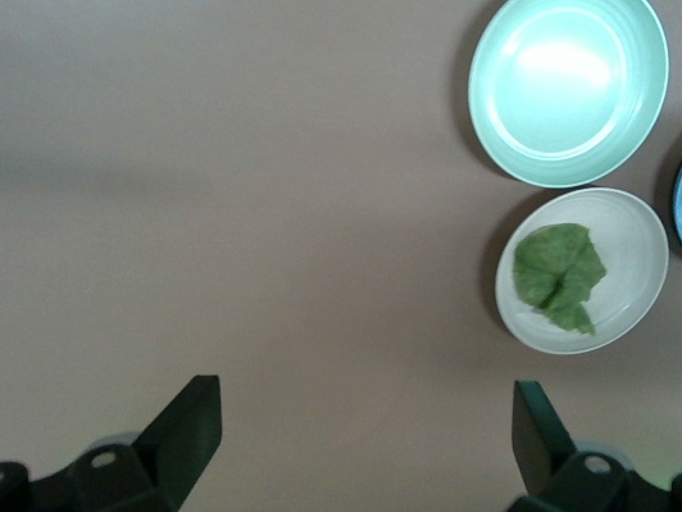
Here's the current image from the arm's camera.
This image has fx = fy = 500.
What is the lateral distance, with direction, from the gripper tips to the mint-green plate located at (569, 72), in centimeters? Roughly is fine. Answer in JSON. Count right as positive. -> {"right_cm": 18}
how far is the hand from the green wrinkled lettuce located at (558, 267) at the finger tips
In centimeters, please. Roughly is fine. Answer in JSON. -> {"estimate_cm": 41}
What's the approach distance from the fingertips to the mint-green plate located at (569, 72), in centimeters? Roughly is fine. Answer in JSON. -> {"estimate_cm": 33}
